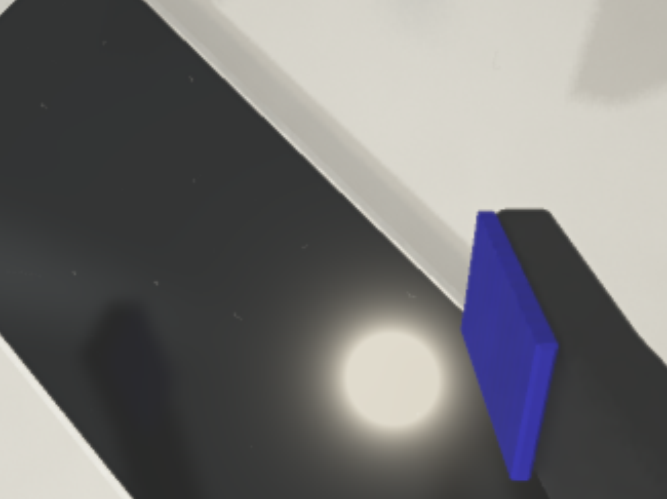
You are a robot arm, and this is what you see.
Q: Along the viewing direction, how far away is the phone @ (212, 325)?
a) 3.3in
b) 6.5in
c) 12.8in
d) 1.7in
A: b
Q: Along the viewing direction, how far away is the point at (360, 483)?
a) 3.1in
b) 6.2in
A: b
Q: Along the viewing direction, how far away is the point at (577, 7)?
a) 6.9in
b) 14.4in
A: a
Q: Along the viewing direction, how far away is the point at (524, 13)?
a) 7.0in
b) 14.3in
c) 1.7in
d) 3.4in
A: a
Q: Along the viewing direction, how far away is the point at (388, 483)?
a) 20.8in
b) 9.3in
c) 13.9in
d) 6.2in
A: d
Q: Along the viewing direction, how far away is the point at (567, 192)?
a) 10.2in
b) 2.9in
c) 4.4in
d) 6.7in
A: d
